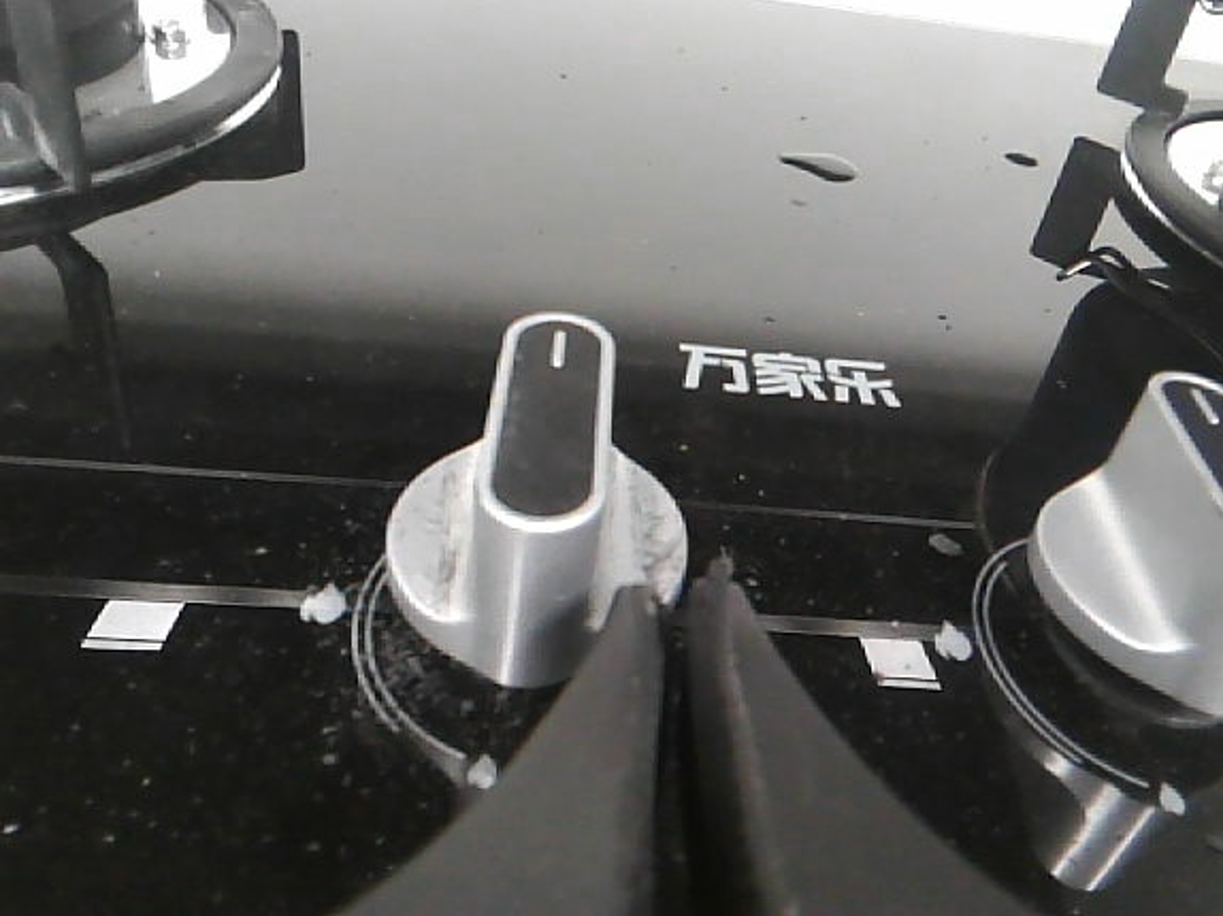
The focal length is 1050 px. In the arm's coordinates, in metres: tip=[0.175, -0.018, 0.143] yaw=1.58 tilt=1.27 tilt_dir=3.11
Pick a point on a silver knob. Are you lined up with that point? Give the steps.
Silver knob: pixel (544, 512)
Spot straight below the gripper: (631, 832)
Error right in the picture ~ -0.017 m
Error up in the picture ~ 0.017 m
Picture right, in the arm's axes = (cos(yaw), sin(yaw)) = (cos(1.58), sin(1.58)) = (-0.009, 1.000)
Picture up, in the arm's axes = (-sin(yaw), cos(yaw)) = (-1.000, -0.009)
Move = error right * picture right + error up * picture up = -0.017 * (-0.009, 1.000) + 0.017 * (-1.000, -0.009) = (-0.017, -0.017) m
Goal = tip + move = (0.175, -0.018) + (-0.017, -0.017) = (0.158, -0.035) m
Length of the move = sqrt((-0.017)**2 + (-0.017)**2) = 0.024 m
Lined up (within 0.02 m)? 0.024 >= 0.02, so no
